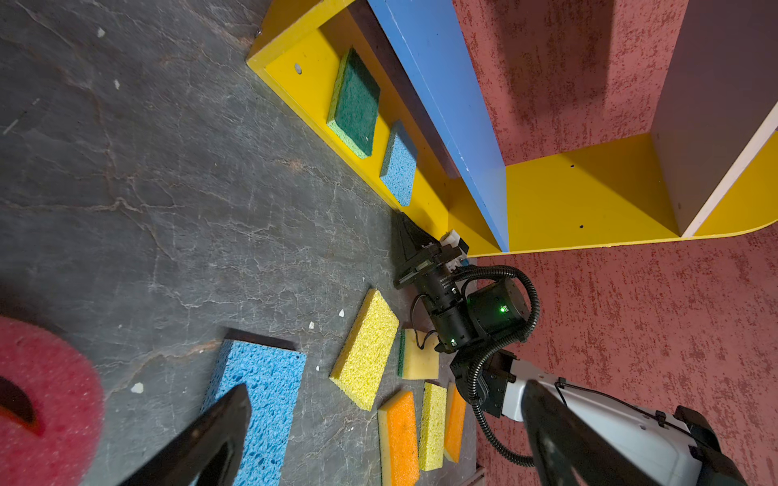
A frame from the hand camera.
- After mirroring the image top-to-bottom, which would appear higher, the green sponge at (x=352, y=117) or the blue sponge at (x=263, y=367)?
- the blue sponge
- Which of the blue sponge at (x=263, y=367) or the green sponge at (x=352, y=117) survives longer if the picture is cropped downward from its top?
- the blue sponge
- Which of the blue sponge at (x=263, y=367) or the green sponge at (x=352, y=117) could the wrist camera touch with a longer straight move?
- the green sponge
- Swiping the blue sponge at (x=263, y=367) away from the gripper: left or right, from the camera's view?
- left
